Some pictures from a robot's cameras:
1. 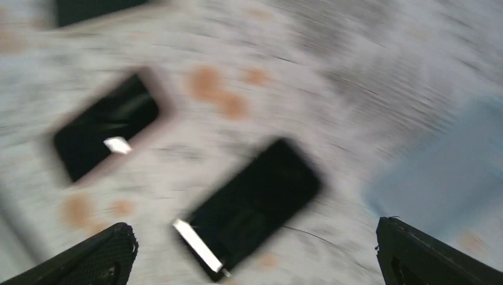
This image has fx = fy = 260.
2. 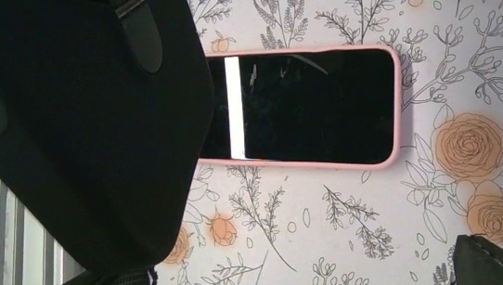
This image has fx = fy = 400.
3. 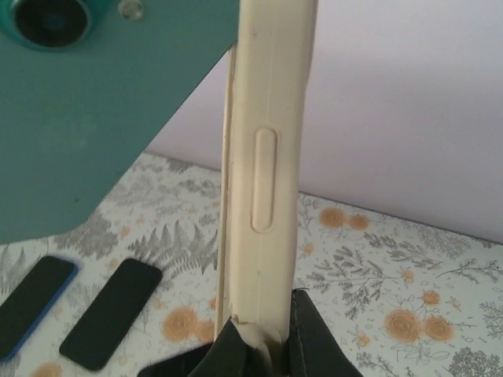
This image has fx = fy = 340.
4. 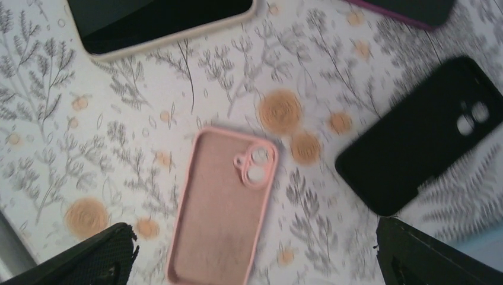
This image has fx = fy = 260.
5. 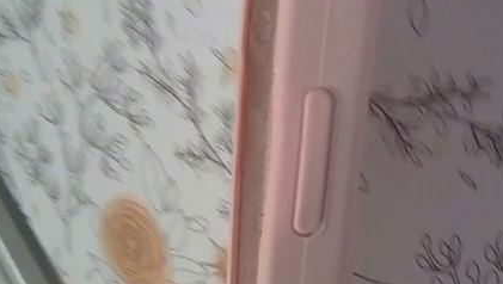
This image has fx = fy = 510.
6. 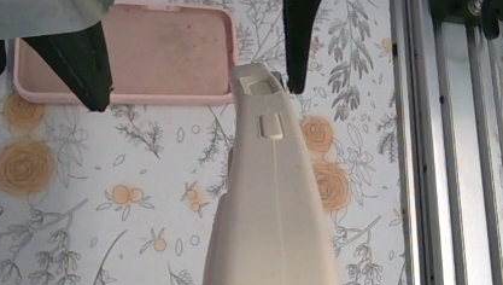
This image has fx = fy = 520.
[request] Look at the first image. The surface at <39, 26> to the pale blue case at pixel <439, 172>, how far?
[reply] 48.6 cm.
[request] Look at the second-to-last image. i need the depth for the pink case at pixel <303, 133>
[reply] 6.1 cm.
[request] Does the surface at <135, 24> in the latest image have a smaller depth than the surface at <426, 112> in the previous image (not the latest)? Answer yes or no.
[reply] No.
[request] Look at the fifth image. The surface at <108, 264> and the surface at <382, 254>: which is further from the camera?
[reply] The surface at <108, 264>.
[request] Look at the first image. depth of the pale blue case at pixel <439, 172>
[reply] 23.4 cm.
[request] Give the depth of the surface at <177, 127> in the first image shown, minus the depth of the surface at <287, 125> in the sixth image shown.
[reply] 19.1 cm.
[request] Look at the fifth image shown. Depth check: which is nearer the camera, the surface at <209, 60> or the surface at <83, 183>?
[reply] The surface at <209, 60>.
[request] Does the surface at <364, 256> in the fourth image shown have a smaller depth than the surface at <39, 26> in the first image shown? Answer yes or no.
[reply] Yes.
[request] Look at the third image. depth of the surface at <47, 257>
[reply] 53.5 cm.
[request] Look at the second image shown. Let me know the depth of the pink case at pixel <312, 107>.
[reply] 24.2 cm.
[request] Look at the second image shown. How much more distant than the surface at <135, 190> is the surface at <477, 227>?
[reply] 13.1 cm.
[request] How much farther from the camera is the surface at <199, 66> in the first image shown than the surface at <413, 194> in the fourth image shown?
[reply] 4.9 cm.
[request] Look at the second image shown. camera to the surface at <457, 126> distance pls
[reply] 21.7 cm.
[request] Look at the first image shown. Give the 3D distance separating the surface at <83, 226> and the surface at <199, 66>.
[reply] 22.7 cm.
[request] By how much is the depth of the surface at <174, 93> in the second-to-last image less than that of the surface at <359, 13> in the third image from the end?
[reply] 4.3 cm.
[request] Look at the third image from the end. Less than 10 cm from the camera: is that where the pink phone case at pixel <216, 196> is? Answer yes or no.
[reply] No.
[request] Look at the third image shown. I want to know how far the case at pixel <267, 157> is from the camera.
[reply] 5.2 cm.
